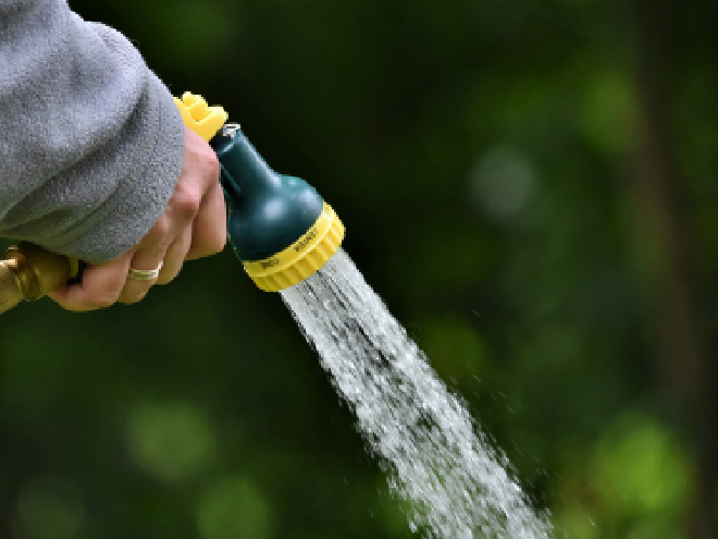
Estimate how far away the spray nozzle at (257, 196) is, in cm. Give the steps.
Opposite edges: (188, 91), (294, 285)
Actual size ≈ 11.5 cm
Size in the image = √((294 - 188)² + (285 - 91)²) = 221 px
Focal length ≈ 5290 px
Distance = focal length × actual size / size in the image = 5290 × 11.5 / 221 = 275.3 cm
